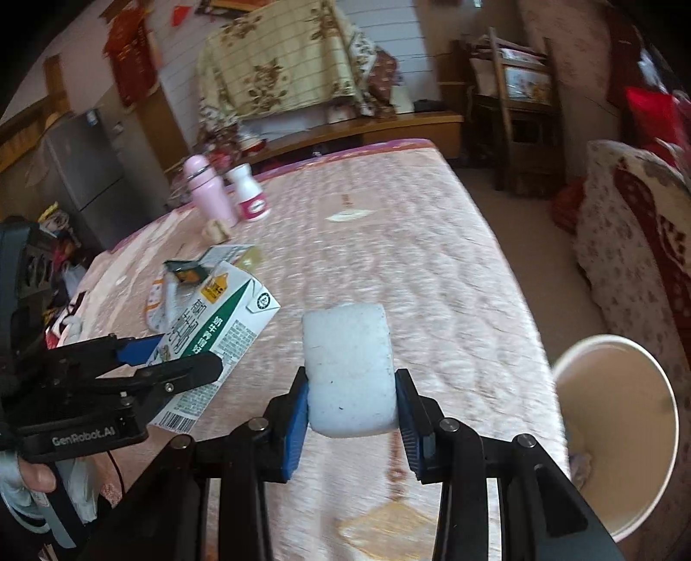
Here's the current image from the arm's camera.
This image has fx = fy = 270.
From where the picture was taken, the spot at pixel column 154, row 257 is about 529 mm away.
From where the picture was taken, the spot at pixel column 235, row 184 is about 413 mm away.
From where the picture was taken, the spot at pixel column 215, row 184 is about 414 mm away.
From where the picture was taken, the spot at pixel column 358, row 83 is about 1064 mm away.
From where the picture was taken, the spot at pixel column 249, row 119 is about 1288 mm away.
